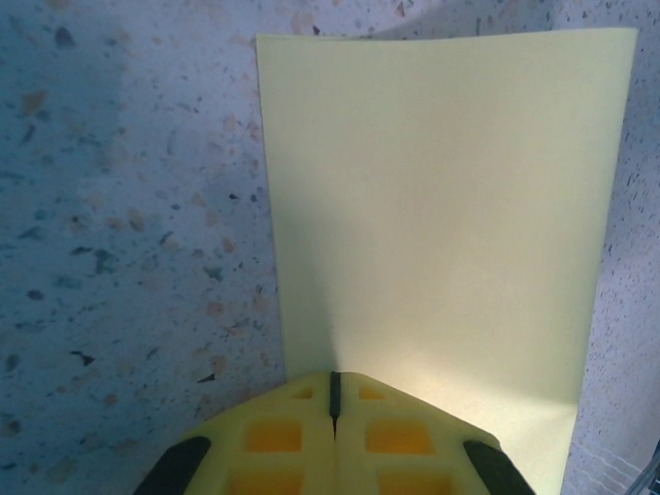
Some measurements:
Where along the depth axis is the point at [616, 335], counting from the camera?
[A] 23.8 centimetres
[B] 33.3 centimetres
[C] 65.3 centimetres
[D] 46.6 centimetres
A
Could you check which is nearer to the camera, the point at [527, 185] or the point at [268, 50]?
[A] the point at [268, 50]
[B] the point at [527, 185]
A
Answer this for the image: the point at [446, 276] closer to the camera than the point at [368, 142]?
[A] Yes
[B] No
B
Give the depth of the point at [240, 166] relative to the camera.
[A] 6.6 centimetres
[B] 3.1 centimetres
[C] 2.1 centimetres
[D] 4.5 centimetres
A
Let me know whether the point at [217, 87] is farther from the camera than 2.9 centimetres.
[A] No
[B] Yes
B
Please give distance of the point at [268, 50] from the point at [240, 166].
1.9 centimetres.
